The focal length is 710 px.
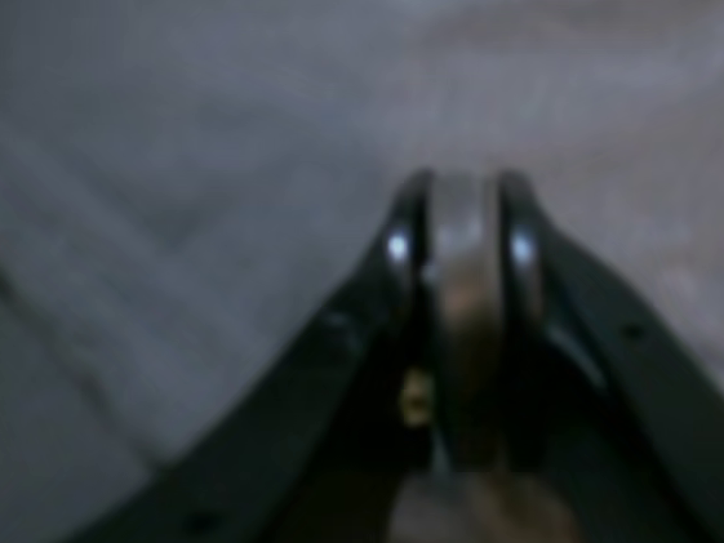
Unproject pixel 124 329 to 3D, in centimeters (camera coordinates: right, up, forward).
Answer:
(-6.1, -1.5, 20.1)

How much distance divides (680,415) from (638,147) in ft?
0.343

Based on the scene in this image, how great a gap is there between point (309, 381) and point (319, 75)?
132mm

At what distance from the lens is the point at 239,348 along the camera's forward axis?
0.187m

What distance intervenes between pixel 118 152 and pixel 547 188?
120mm

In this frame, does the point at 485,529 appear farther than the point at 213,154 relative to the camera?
No

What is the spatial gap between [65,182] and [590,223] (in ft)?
0.477

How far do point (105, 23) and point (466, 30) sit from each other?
0.345ft

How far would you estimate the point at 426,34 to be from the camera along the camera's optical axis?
7.23 inches

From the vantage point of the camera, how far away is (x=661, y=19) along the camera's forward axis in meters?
0.157

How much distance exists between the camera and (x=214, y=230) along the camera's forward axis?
0.196m

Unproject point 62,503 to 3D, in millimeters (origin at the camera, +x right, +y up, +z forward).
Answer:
(-77, -61, 202)

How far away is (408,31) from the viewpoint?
18.6cm

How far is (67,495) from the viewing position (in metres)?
0.202

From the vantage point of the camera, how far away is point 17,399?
21.2 cm

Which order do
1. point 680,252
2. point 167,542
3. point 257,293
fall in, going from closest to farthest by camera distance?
point 167,542
point 680,252
point 257,293

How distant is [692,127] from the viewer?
15.0 centimetres

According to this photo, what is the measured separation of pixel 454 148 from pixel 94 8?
116 mm

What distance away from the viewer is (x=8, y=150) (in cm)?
22.2

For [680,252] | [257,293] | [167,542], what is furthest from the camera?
[257,293]

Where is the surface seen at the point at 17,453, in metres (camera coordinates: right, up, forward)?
(-0.091, -0.049, 0.210)

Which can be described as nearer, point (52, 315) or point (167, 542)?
point (167, 542)
